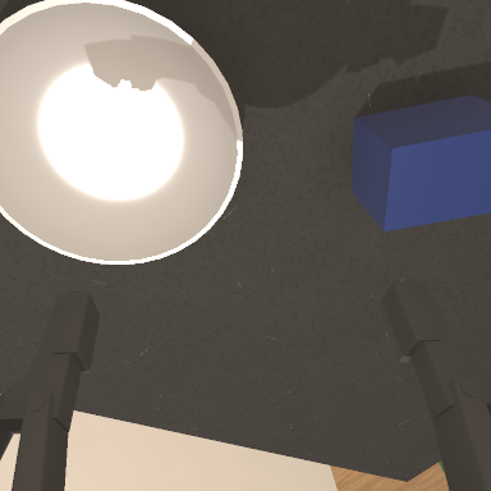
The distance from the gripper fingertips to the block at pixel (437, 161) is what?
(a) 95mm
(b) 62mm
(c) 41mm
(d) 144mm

d

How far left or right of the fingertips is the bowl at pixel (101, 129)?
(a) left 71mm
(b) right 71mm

a

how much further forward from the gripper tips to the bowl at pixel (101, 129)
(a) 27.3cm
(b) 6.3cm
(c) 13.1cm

c

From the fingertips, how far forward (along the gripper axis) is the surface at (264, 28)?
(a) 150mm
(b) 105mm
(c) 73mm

a

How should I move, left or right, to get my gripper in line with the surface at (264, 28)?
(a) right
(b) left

a

